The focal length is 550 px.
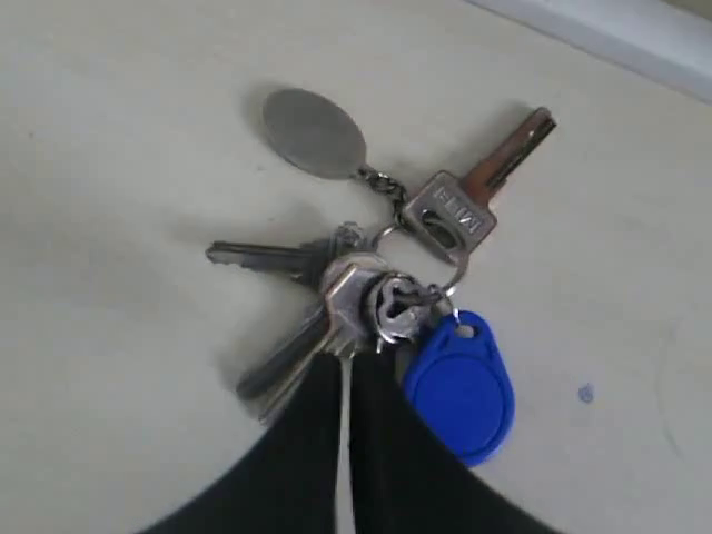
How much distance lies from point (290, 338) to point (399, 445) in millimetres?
83

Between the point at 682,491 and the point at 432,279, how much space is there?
0.286 ft

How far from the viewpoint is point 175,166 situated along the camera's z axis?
17.7cm

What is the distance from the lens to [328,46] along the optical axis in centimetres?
19.3

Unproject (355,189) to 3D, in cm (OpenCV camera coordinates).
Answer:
(0.0, -1.8, 17.6)

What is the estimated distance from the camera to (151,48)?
19.2 cm

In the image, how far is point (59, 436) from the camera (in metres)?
0.149

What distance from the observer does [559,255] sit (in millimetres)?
170

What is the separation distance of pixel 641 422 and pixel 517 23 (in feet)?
0.452

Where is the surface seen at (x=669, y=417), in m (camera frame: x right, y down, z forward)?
(0.088, 0.049, 0.155)

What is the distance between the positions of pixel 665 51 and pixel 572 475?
0.478 feet

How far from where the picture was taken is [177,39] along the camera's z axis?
0.194 meters

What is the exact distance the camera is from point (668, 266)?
0.558 ft

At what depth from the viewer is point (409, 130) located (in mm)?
183

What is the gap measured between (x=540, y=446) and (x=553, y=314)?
0.038 metres

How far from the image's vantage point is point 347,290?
161 millimetres

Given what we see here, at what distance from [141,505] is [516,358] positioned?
0.109m

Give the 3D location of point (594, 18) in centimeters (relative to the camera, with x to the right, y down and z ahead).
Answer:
(8.5, -8.0, 19.6)
